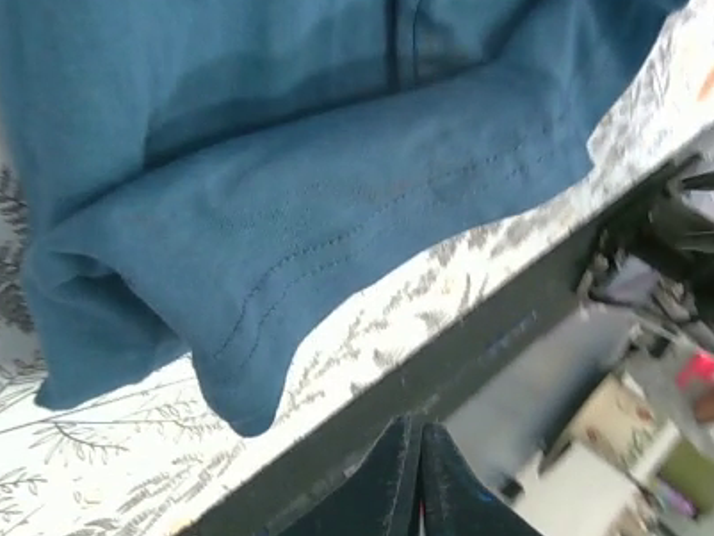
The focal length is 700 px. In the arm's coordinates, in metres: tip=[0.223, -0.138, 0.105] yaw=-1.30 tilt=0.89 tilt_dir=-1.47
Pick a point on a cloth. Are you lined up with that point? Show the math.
Cloth: at (255, 107)
Where the gripper would land, going straight down: (276, 324)
Gap right in the image ≈ 0.033 m (measured in the arm's xy plane; from this camera angle, the point appears left of the landing spot)
Gap up in the image ≈ 0.022 m
Image right, in the arm's axes = (cos(yaw), sin(yaw)) = (cos(-1.30), sin(-1.30)) = (0.267, -0.964)
Image up, in the arm's axes = (-sin(yaw), cos(yaw)) = (0.964, 0.267)
Move = gap right * image right + gap up * image up = 0.033 * (0.267, -0.964) + 0.022 * (0.964, 0.267) = (0.030, -0.026) m
Goal = tip + move = (0.223, -0.138) + (0.030, -0.026) = (0.253, -0.164) m
Distance to move = sqrt(0.030^2 + (-0.026)^2) = 0.040 m
Lined up (within 0.02 m)? 0.040 >= 0.02, so no
